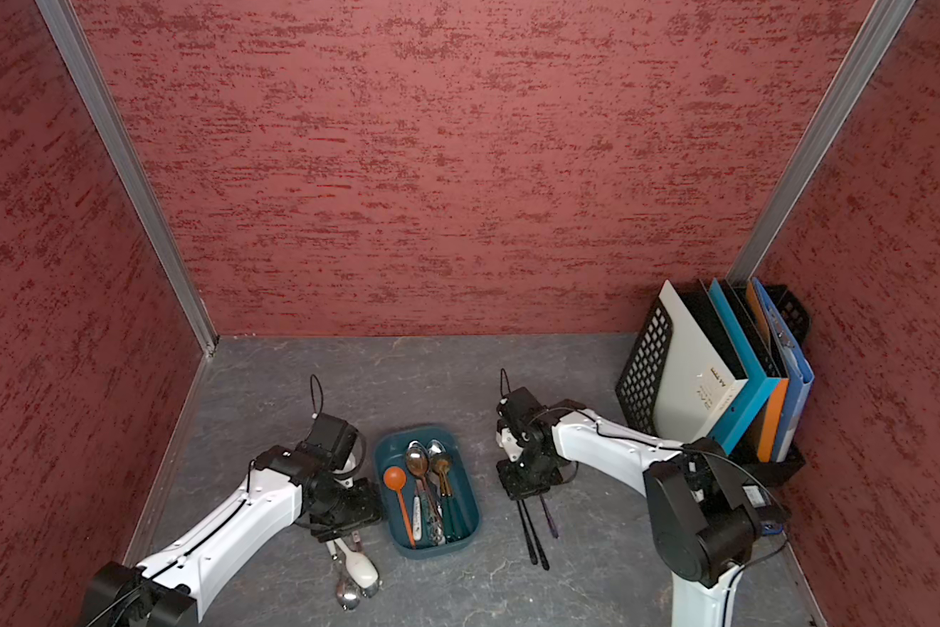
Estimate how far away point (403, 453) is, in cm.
101.6
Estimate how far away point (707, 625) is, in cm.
58.5
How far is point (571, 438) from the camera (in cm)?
68.0
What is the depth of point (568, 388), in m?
1.15
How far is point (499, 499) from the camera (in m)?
0.97
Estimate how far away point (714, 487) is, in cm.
56.7
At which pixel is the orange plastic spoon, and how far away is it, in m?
(395, 479), 0.983 m
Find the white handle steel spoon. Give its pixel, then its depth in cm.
(418, 460), 99.1 cm
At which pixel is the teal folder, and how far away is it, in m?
(760, 381), 0.767 m
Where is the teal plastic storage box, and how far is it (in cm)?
(391, 446), 96.5 cm
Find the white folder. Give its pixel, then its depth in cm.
(697, 377), 82.9 cm
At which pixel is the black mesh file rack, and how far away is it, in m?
(635, 386), 1.043 m
